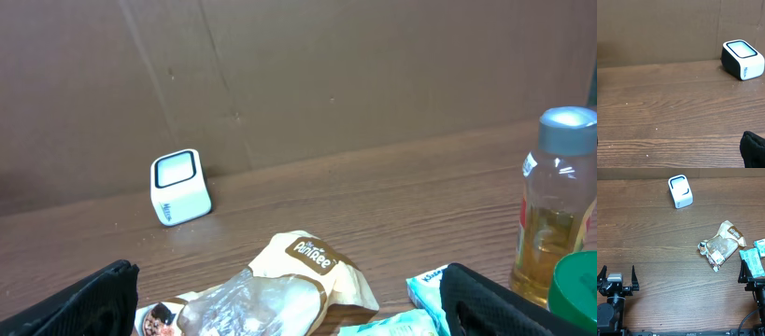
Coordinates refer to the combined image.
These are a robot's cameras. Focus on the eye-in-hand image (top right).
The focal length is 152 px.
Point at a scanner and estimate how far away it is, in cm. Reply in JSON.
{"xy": [743, 59], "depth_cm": 43.6}
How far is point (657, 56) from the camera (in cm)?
61.8
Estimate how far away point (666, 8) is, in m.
0.523
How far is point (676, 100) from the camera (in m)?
0.402
